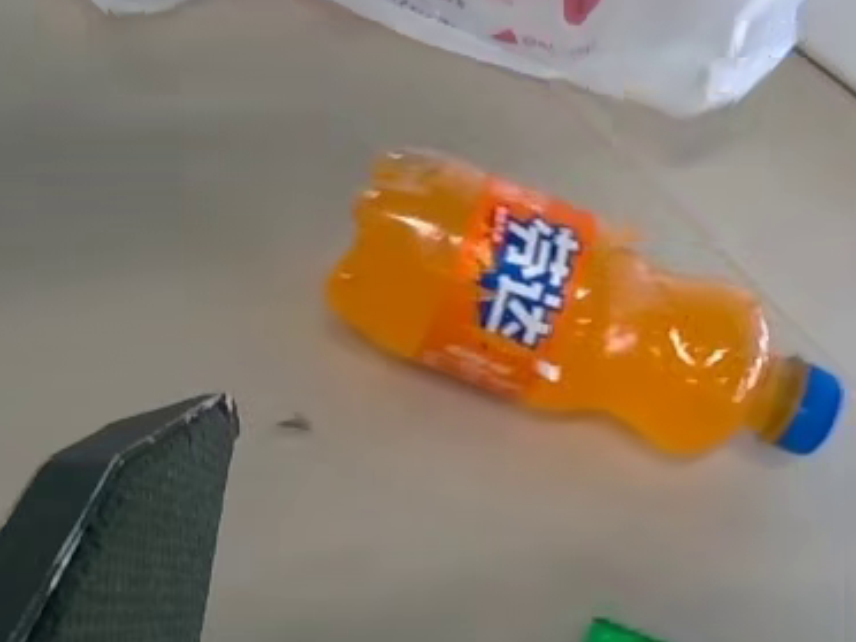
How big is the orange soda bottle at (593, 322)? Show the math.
Physical size ≈ 15.1 cm
Edges: (356, 231), (836, 415)
Size in the image = sqrt((836 - 356)^2 + (415 - 231)^2) = 514 px
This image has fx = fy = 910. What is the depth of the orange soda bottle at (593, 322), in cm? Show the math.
Depth = focal length * physical size / size in the image = 910 * 15.1 / 514 = 26.7 cm
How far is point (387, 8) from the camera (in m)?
0.427
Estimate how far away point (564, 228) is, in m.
0.258
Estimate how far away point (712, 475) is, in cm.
28.0
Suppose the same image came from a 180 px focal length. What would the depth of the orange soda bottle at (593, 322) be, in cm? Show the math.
Depth = focal length * physical size / size in the image = 180 * 15.1 / 514 = 5.3 cm
